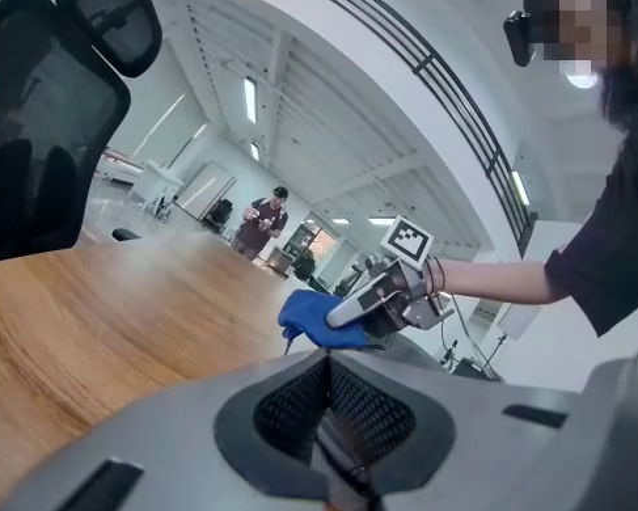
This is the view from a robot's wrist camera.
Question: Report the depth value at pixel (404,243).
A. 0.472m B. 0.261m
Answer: B.

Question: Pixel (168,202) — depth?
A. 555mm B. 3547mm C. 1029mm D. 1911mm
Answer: B.

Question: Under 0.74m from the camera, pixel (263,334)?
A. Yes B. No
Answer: A.

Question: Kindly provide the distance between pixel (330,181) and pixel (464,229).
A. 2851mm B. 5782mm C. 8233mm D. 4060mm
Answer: A.

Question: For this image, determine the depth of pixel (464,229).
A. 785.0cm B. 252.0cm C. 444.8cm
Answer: B.

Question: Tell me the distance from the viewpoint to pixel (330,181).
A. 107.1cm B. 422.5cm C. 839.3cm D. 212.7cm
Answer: B.

